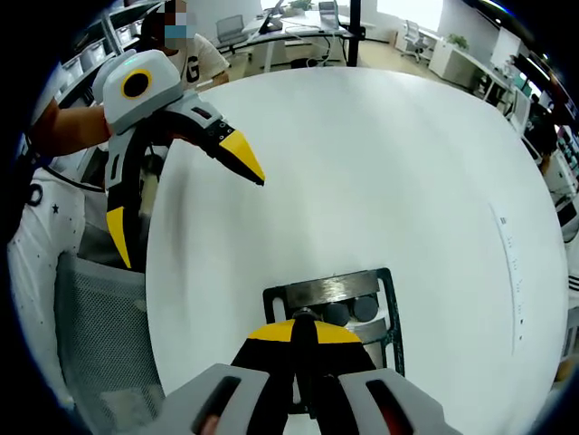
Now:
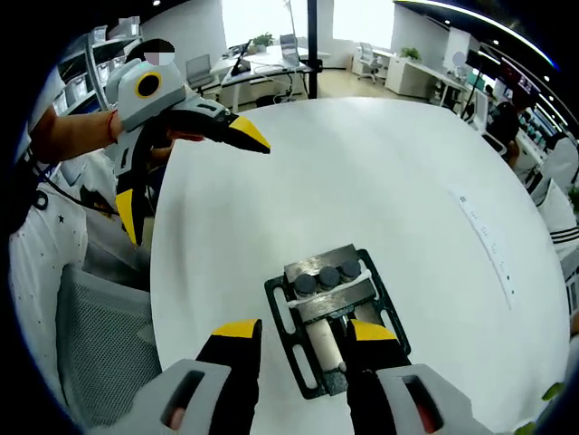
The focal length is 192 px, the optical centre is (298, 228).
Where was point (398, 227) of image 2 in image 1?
[430, 247]
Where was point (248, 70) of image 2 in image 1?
[279, 29]
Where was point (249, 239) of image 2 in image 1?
[255, 236]
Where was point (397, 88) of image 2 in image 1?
[441, 72]
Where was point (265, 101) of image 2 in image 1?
[300, 64]
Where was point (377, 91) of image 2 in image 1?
[420, 70]
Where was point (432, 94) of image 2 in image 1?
[477, 86]
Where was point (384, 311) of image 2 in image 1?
[390, 344]
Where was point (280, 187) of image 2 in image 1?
[301, 173]
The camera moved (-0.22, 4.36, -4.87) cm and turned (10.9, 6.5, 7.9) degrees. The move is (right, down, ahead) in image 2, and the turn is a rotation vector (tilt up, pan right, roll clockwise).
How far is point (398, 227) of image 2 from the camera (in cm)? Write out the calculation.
In image 1: (430, 247)
Lens distortion: too large to triangulate
Estimated depth ≈ 26.1 cm
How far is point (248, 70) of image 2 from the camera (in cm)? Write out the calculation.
In image 1: (279, 29)
Lens distortion: too large to triangulate
Estimated depth ≈ 46.7 cm
